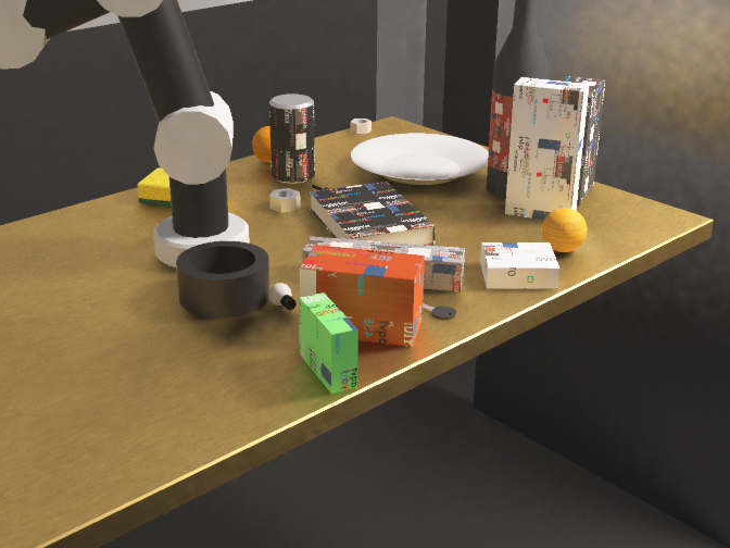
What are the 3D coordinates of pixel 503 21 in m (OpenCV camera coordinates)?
(0.263, -0.479, 1.983)

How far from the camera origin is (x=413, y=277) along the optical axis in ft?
3.58

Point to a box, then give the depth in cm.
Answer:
(369, 289), 110.2 cm

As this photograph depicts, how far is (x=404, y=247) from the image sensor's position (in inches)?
49.63

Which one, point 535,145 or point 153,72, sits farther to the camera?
point 535,145

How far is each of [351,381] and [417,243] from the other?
1.183ft

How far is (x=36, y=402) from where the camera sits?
1.02 metres

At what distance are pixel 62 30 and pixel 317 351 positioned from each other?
1.679 feet

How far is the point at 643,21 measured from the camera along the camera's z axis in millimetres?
1763

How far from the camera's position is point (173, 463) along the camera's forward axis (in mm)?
929

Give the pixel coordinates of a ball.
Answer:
[564,229]

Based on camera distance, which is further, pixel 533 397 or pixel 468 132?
pixel 468 132

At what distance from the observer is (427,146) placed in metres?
1.68

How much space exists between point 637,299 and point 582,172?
0.55 metres

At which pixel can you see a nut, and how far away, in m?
[285,200], 1.450 m

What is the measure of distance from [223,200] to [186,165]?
0.08 m

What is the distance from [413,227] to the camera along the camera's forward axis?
1347 mm

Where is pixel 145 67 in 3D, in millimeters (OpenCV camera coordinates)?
(-255, -238, 1202)

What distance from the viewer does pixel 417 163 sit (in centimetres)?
163.0

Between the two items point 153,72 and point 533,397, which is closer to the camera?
point 153,72
